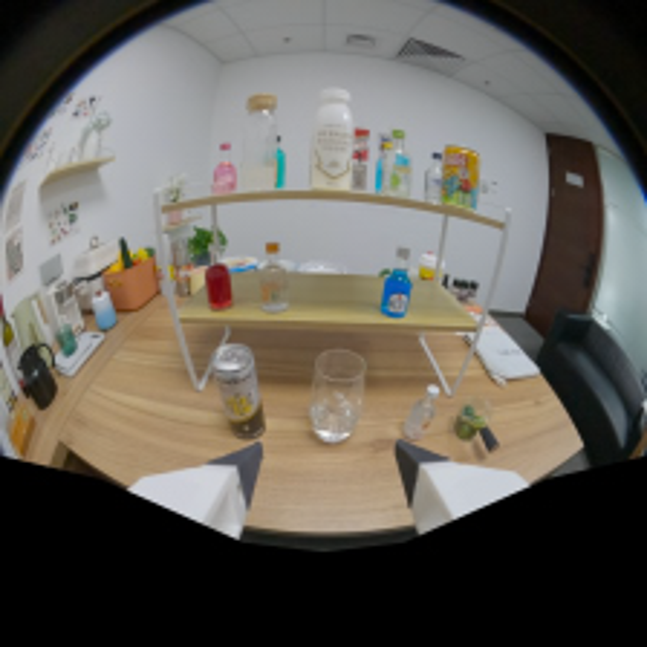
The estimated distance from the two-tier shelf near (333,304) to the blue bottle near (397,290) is 4in.
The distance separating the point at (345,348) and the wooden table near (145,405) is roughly 17in.
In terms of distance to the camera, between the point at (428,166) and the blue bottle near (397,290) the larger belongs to the point at (428,166).
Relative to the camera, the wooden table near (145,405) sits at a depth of 14in.
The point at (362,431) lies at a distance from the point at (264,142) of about 17in.
